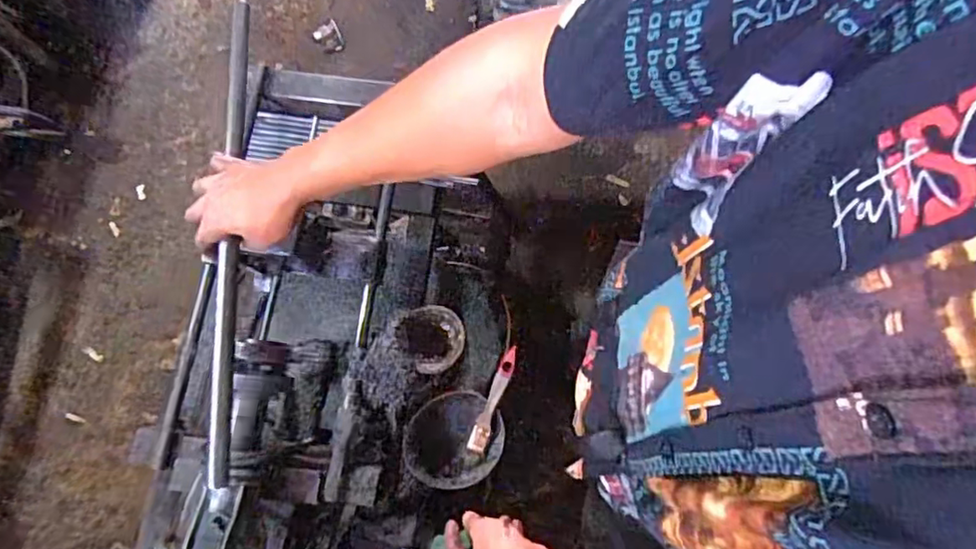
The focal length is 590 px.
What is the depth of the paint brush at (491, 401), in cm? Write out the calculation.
Edge pixels: (514, 345), (474, 454)
Actual size parallel to the image plane ≈ 14.8 cm
Size in pixels = sqrt((514 - 474)^2 + (454 - 345)^2) = 116 px
Distance from the camera = focal length * actual size / size in pixels = 590 * 14.8 / 116 = 75.3 cm
